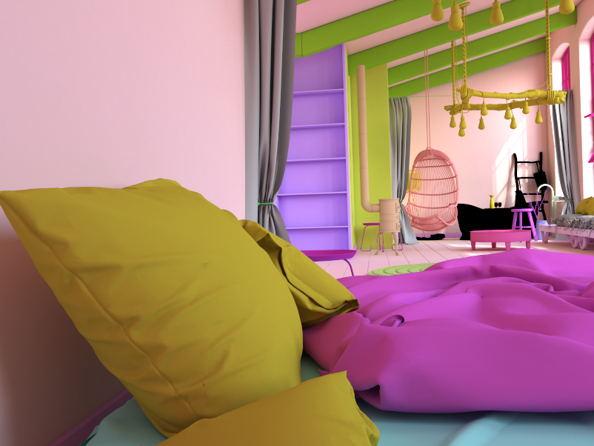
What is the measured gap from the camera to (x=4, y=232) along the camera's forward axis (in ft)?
4.97

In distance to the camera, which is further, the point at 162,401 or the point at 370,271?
the point at 370,271

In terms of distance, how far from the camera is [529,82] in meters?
14.0

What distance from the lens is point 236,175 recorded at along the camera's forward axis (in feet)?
13.6

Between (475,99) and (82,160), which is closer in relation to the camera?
(82,160)

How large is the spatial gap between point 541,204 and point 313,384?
12558 mm

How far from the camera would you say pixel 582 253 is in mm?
8862

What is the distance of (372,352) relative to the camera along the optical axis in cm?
150

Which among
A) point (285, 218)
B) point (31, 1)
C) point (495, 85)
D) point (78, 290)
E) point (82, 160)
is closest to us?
point (78, 290)

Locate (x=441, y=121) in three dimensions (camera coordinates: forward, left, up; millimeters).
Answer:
(14207, -3102, 2170)

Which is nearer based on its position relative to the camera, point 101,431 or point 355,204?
point 101,431

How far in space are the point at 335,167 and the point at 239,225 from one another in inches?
298

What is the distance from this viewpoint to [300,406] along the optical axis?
3.85 feet

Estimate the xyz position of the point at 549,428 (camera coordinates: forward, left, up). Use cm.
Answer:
(141, -53, -43)

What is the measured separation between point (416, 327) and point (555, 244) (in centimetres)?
1011

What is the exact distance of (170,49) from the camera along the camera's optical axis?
2845 millimetres

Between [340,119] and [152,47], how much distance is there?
679cm

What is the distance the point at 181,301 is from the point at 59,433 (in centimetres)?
68

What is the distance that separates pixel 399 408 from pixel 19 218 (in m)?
0.90

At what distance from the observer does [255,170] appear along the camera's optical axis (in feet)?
14.6

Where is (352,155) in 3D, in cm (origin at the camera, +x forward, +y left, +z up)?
(1120, -95, 114)

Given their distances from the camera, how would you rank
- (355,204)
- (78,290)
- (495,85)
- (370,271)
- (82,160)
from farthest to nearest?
(495,85) → (355,204) → (370,271) → (82,160) → (78,290)

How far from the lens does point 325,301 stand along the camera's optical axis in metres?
2.17
